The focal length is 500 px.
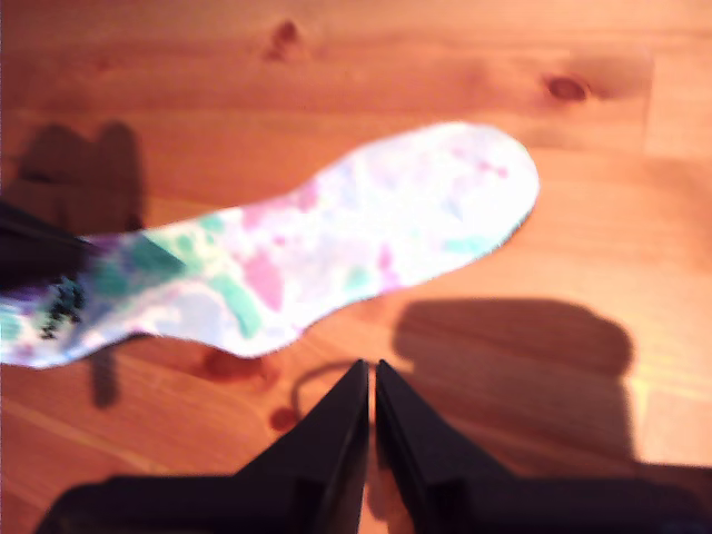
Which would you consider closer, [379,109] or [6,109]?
[379,109]

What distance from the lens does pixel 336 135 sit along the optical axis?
276mm

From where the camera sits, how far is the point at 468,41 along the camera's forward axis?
25.9cm

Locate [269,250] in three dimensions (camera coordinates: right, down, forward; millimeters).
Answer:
(-49, -8, 265)

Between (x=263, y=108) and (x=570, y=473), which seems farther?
(x=263, y=108)

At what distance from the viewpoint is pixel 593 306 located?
0.208 m

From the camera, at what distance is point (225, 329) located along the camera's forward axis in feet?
0.813

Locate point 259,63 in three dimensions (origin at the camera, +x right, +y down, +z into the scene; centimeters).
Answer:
(-6.3, -12.4, 30.9)

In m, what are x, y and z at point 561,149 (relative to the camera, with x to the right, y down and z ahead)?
(0.089, -0.053, 0.228)

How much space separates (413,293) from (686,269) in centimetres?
11.0

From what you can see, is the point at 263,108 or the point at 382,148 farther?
the point at 263,108

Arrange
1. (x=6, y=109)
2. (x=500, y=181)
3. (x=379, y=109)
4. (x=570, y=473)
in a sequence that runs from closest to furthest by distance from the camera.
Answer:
1. (x=570, y=473)
2. (x=500, y=181)
3. (x=379, y=109)
4. (x=6, y=109)

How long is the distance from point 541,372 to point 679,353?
1.98 inches

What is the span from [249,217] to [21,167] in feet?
0.721

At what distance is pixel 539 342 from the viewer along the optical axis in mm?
212

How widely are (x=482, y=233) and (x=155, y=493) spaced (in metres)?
0.192

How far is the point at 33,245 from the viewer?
0.669ft

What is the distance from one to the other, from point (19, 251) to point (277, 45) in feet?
0.615

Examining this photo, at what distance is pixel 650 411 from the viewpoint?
192 mm

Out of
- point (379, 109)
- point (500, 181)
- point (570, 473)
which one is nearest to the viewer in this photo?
point (570, 473)

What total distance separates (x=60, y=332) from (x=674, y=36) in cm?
34.9

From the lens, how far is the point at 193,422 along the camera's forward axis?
0.875 feet

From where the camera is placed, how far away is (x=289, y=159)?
0.931ft
